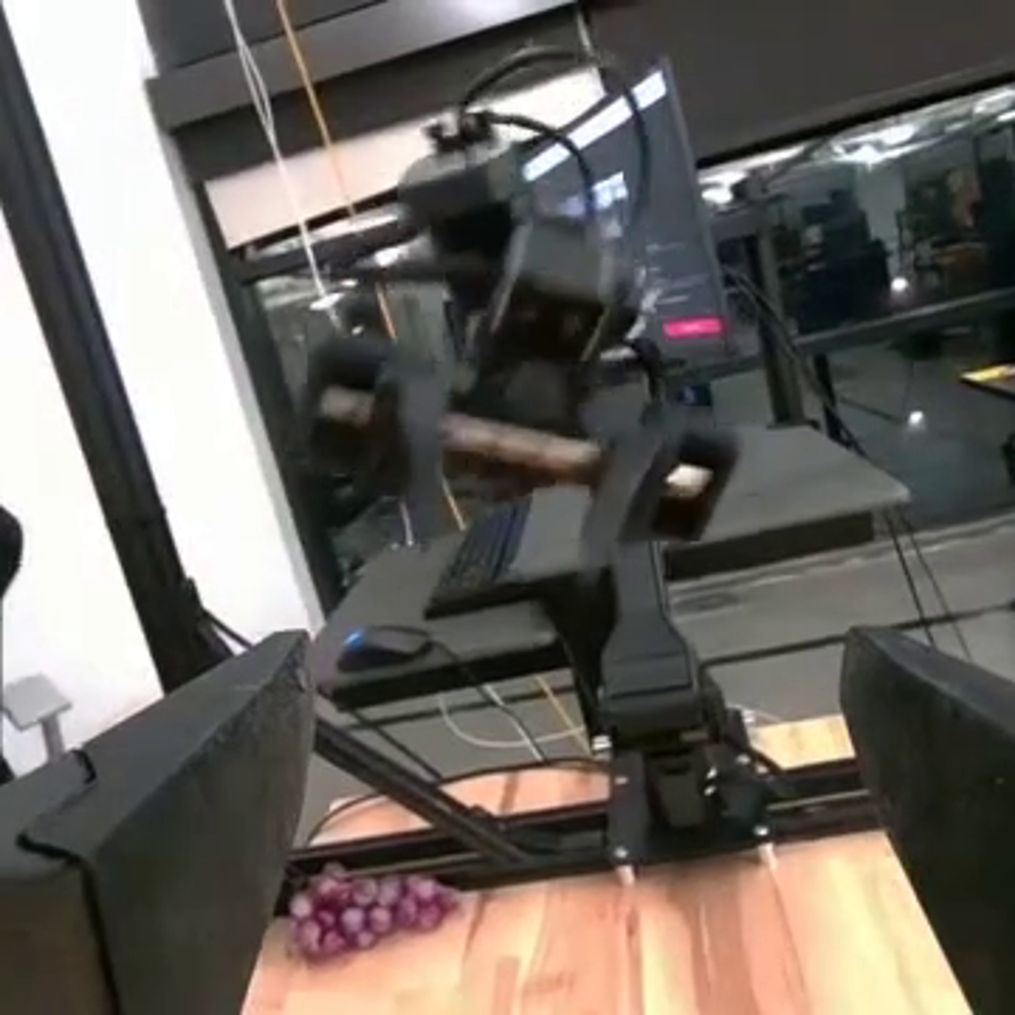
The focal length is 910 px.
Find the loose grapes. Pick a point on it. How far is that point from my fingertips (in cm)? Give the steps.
Where the fingertips would meet: pixel (594, 664), depth: about 10.9 cm
Loose grapes: pixel (370, 909), depth: about 71.2 cm
Ahead = object depth - fingertip depth = 71.2 - 10.9 = 60.3 cm
Right of the fingertips: about -11.6 cm
Down from the fingertips: about 29.5 cm
Distance = sqrt(ahead^2 + right^2 + down^2) = sqrt(60.3^2 + (-11.6)^2 + 29.5^2) = 68.1 cm
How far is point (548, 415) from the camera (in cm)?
38.8
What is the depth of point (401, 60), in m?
3.430
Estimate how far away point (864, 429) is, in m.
3.648
